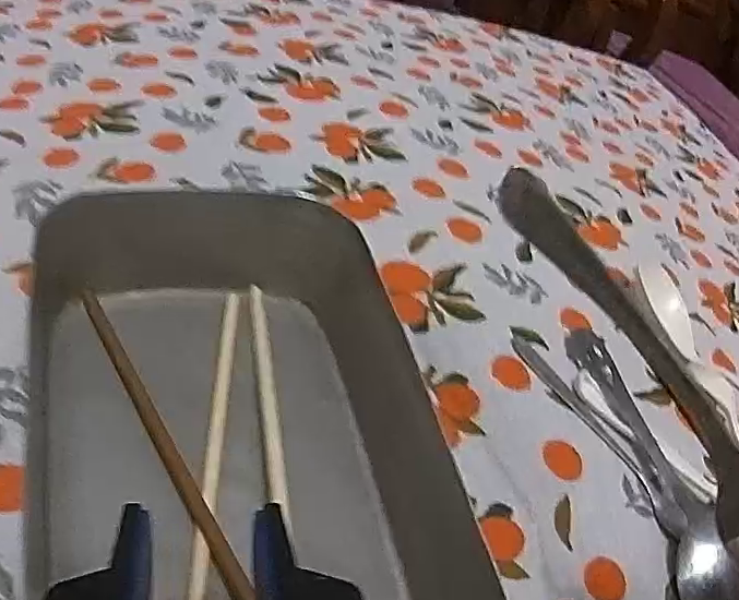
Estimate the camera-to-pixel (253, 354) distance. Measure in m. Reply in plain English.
Roughly 0.27 m.
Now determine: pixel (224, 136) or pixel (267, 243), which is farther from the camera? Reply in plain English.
Pixel (224, 136).
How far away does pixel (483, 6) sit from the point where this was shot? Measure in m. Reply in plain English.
Its depth is about 1.06 m.
